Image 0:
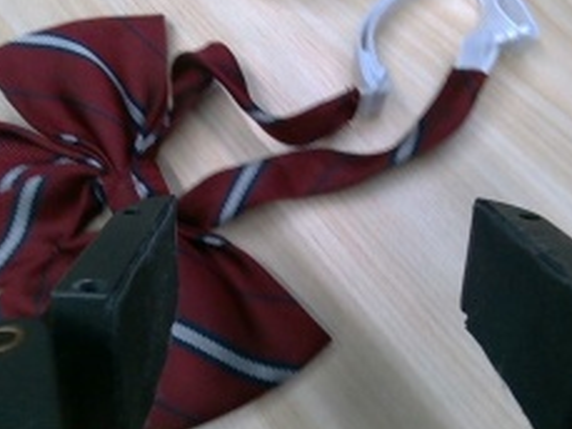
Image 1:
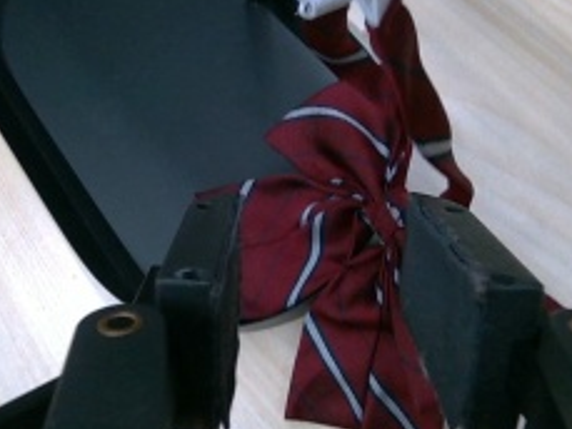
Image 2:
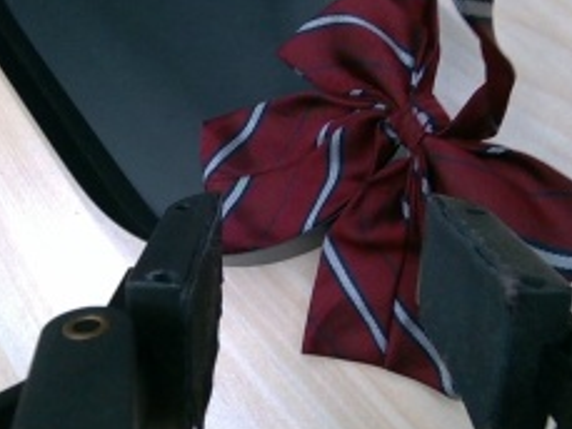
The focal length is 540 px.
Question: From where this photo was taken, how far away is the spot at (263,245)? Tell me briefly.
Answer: Around 209 mm.

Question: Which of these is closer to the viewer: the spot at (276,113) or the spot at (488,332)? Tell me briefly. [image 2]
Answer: Should be the spot at (488,332).

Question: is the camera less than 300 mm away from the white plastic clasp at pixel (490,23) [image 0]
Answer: yes

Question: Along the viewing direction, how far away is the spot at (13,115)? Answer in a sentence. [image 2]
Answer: The spot at (13,115) sits about 266 mm away.

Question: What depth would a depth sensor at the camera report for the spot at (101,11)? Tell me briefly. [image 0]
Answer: Maybe 185 mm.

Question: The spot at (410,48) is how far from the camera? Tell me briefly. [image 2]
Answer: Estimated at 190 mm.

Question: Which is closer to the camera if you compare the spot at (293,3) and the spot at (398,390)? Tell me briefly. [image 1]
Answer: Should be the spot at (398,390).

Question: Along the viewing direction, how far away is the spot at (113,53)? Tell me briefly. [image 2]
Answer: Maybe 260 mm.

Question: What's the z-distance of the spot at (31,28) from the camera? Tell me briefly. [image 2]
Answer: Roughly 276 mm.

